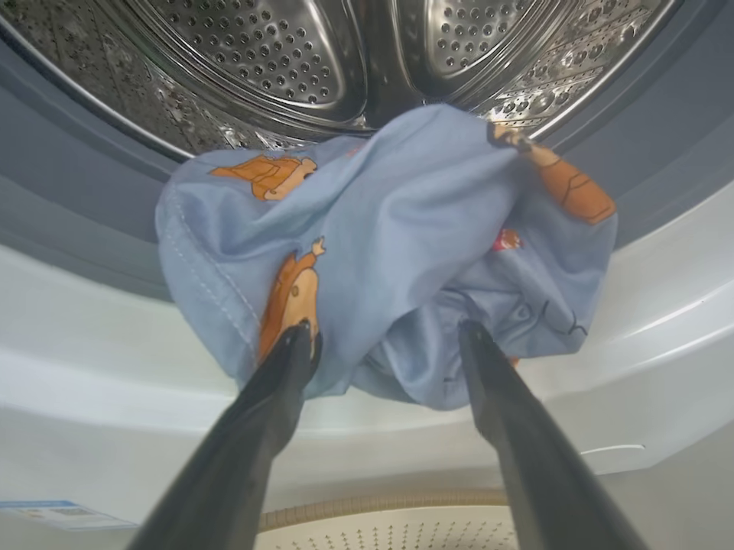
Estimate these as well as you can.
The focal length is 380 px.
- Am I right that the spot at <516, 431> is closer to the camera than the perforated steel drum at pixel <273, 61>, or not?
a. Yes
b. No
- a
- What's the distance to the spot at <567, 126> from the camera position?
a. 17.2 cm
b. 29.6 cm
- a
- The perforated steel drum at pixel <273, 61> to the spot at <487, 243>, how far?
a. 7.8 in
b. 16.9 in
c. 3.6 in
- b
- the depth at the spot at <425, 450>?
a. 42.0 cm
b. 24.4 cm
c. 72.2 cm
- b
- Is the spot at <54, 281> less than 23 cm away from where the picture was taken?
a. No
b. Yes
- b
